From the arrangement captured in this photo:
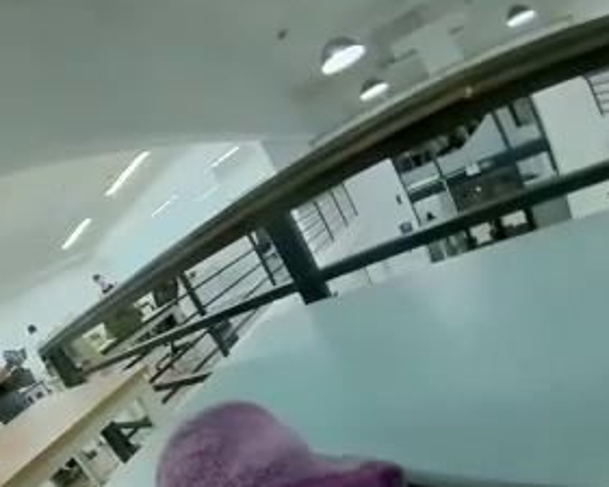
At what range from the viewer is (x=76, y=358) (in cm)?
130.7

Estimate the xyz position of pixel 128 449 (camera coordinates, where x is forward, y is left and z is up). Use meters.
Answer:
(1.276, 0.871, -1.034)

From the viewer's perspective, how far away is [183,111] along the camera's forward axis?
10.118 ft

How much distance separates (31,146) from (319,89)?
462.2 cm

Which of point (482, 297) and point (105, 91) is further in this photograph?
point (105, 91)

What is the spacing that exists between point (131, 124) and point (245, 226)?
2330mm

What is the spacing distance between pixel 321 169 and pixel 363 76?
5.37m

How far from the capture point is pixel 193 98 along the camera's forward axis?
323.6 cm

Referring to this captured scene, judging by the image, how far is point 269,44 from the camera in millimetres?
3832

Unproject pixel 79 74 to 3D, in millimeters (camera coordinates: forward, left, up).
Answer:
(2088, 1541, 1389)

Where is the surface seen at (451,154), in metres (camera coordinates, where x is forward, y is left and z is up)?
(6.300, -2.698, 1.681)

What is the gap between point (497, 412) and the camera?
21.1 cm

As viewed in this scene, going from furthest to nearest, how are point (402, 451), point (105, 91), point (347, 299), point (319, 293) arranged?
point (105, 91) > point (319, 293) > point (347, 299) > point (402, 451)

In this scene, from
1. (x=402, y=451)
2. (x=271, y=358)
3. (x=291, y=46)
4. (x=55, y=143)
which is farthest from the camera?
(x=291, y=46)

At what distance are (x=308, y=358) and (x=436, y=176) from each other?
6.37 metres

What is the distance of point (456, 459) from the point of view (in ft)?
0.60

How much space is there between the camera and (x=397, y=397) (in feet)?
0.91

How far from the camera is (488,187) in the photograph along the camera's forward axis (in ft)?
19.19

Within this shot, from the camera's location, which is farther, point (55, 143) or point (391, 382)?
point (55, 143)

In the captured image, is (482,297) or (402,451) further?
(482,297)

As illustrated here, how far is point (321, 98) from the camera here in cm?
578.2

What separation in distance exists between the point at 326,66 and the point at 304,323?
348.5cm

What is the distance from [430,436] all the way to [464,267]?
329 millimetres
